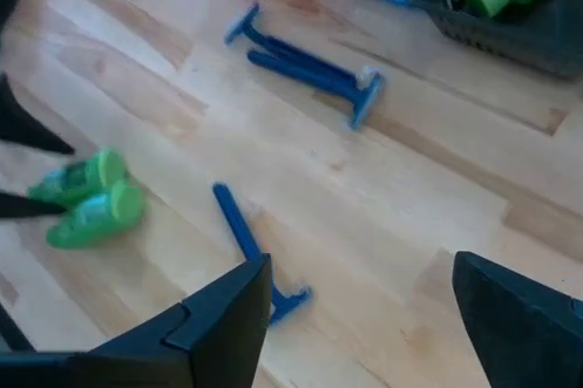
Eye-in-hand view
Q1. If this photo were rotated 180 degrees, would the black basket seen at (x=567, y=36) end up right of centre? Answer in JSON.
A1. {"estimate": "no"}

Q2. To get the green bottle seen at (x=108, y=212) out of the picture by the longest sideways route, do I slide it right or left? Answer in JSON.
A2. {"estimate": "right"}

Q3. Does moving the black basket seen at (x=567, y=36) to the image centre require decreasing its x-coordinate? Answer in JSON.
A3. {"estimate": "yes"}

